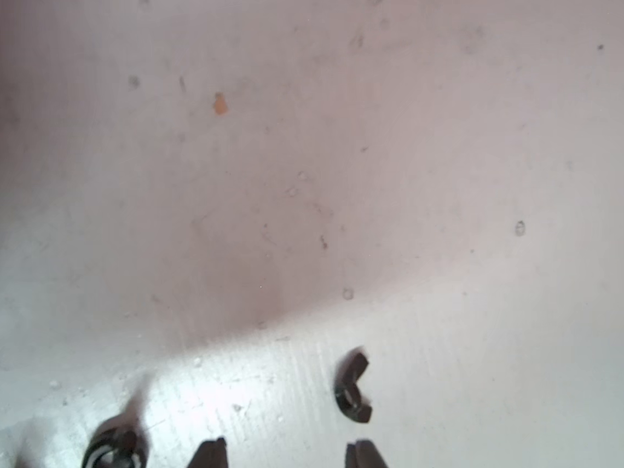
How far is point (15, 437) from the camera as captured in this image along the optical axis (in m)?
0.114

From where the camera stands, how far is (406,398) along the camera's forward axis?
15.4cm

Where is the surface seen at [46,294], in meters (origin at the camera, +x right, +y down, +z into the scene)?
(-0.085, 0.018, 0.113)

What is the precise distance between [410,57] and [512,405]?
0.487 ft

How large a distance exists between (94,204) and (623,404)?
255 mm

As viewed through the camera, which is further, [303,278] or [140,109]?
[303,278]

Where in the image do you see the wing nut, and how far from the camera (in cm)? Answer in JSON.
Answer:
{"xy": [352, 387], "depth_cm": 14.3}

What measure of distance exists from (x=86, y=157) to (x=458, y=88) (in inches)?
5.26

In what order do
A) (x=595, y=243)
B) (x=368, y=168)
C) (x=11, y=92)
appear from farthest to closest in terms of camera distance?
(x=595, y=243) → (x=368, y=168) → (x=11, y=92)

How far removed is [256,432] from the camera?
13.8cm

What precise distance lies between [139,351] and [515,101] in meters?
0.169

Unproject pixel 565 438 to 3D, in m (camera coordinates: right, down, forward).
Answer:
(0.124, 0.094, 0.182)

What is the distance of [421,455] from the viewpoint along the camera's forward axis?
160 millimetres

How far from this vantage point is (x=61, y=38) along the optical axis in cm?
10.7

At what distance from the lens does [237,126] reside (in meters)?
0.125

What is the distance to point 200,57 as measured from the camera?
119 millimetres

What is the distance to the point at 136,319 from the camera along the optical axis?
0.398 feet

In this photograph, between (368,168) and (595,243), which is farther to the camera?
(595,243)
